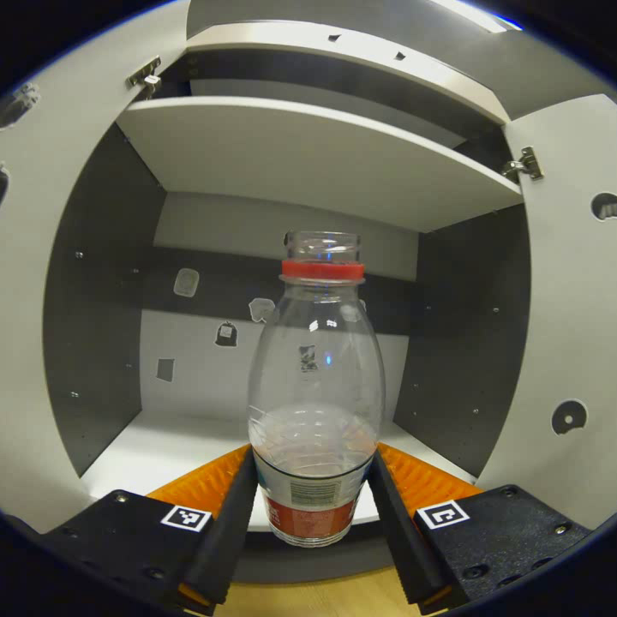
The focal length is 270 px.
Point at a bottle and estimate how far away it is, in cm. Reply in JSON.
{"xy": [316, 371], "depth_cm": 9.2}
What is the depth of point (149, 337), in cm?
40.8
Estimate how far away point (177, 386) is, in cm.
42.9
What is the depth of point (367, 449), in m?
0.099
